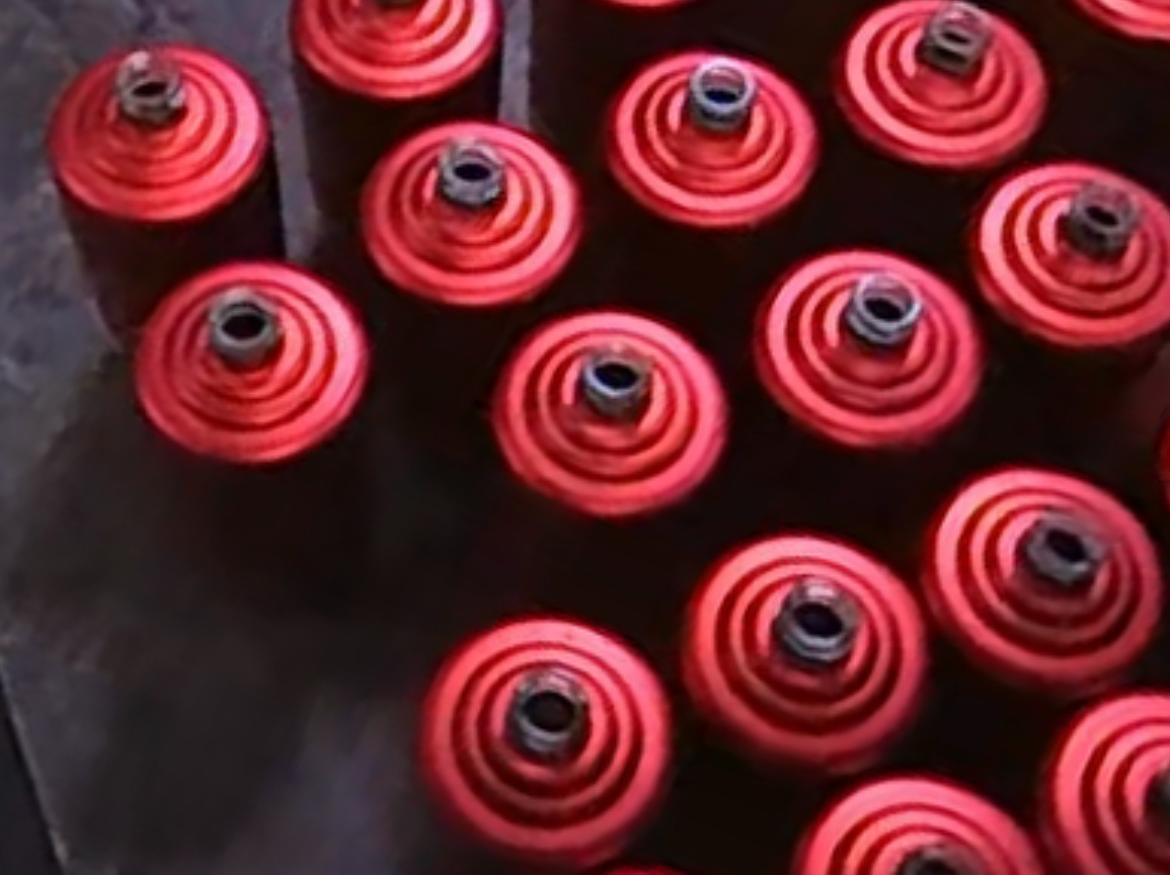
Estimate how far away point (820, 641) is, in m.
0.59
